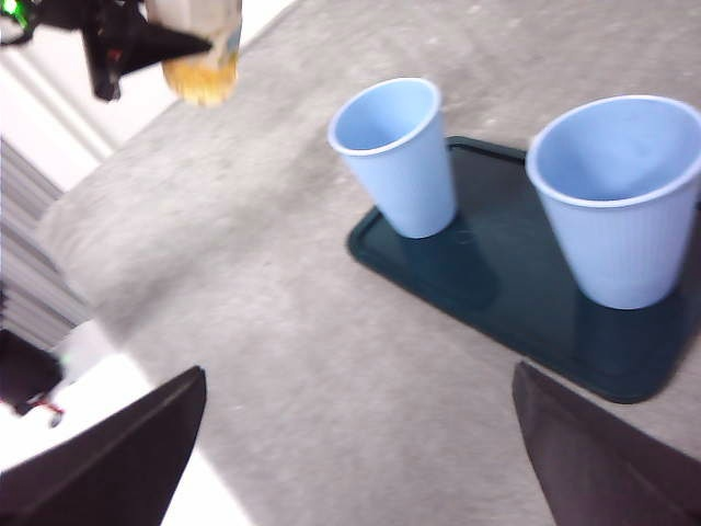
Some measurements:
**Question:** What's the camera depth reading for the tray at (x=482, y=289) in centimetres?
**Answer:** 35.8 centimeters

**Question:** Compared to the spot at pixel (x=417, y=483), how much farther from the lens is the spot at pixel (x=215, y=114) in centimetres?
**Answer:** 44.6 centimeters

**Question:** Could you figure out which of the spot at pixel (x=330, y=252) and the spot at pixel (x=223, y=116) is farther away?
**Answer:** the spot at pixel (x=223, y=116)

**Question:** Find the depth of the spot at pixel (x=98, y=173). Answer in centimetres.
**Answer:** 78.1 centimeters

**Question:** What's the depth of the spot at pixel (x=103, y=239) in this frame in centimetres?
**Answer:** 64.1 centimeters

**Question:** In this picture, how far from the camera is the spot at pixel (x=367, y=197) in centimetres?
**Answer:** 48.1 centimeters

